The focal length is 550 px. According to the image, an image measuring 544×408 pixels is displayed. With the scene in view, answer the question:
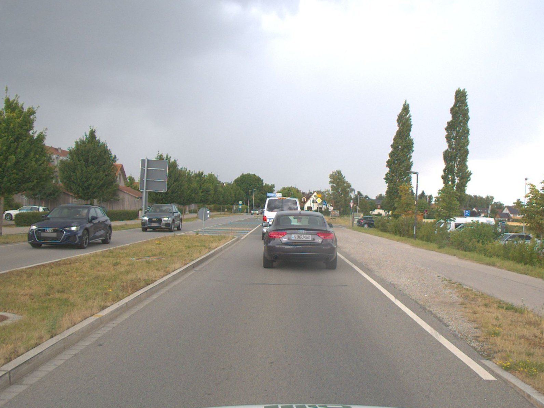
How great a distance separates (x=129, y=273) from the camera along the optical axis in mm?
11331

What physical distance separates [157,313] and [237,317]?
112cm

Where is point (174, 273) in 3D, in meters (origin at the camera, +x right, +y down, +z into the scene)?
(-2.05, 1.38, 11.58)

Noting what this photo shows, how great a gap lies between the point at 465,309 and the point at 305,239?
14.6ft

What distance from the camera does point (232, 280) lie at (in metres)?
11.2

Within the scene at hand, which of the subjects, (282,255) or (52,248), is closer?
(282,255)

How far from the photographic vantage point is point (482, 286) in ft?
39.7

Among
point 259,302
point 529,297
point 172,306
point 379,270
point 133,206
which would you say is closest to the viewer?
point 172,306

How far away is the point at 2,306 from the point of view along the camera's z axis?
7.89 metres

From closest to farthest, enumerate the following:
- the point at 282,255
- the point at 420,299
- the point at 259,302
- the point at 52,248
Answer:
the point at 259,302, the point at 420,299, the point at 282,255, the point at 52,248

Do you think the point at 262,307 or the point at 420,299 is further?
the point at 420,299

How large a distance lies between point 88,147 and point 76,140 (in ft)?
3.04

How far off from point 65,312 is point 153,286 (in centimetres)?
250

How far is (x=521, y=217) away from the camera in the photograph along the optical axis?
2726cm

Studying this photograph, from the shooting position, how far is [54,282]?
9.71 m

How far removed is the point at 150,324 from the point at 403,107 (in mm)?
67304

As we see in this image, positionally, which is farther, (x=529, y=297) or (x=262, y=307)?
(x=529, y=297)

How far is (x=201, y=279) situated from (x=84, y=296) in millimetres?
3420

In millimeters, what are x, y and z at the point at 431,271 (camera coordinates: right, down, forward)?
(4367, 1770, 15037)

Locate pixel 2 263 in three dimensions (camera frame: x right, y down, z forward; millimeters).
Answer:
(-6780, 1416, 13919)

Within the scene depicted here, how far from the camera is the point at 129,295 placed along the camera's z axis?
8501 millimetres

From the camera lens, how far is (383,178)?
71.4m

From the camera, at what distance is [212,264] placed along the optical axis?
14430 millimetres
